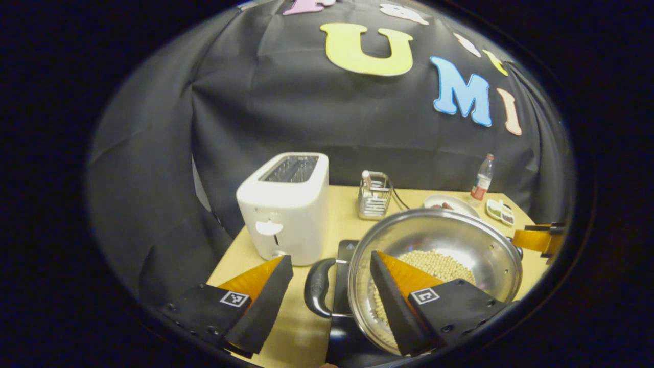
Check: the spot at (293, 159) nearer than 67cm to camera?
Yes

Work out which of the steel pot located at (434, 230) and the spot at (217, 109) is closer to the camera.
The steel pot located at (434, 230)

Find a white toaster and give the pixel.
(286, 204)

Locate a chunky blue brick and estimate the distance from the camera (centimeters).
I can't find the chunky blue brick in this picture.

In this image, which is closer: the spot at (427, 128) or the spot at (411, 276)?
The spot at (411, 276)

